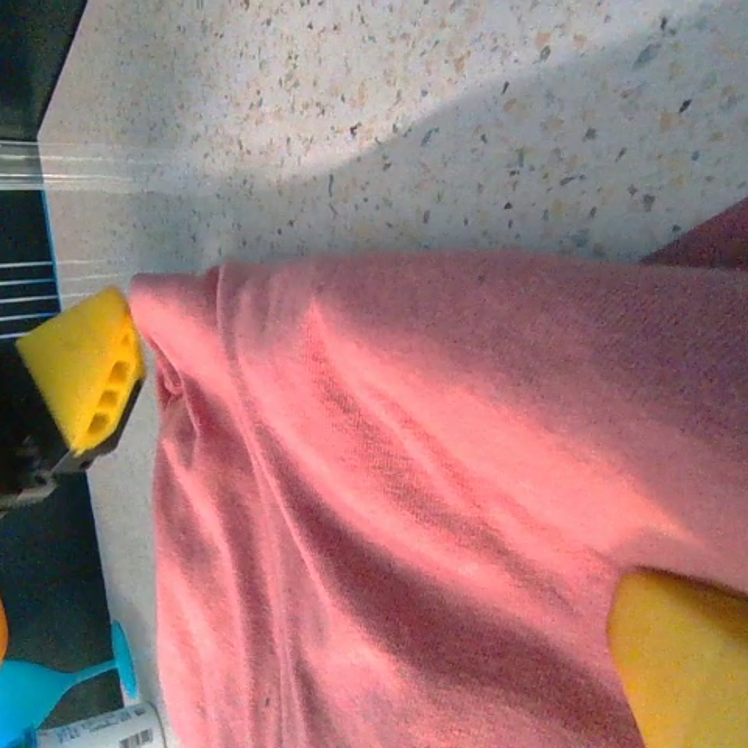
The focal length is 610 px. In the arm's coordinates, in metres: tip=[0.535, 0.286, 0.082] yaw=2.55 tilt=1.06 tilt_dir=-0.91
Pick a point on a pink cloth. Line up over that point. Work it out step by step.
Pink cloth: pixel (418, 499)
Going straight down, the gripper lands at: (498, 541)
Error right in the image ≈ -0.017 m
Error up in the image ≈ 0.004 m
Image right, in the arm's axes = (cos(yaw), sin(yaw)) = (cos(2.55), sin(2.55)) = (-0.830, 0.558)
Image up, in the arm's axes = (-sin(yaw), cos(yaw)) = (-0.558, -0.830)
Move = error right * image right + error up * image up = -0.017 * (-0.830, 0.558) + 0.004 * (-0.558, -0.830) = (0.012, -0.013) m
Goal = tip + move = (0.535, 0.286) + (0.012, -0.013) = (0.547, 0.273) m
Length of the move = sqrt(0.012^2 + (-0.013)^2) = 0.018 m
Already lined up (within 0.02 m)? 0.018 < 0.02, so yes
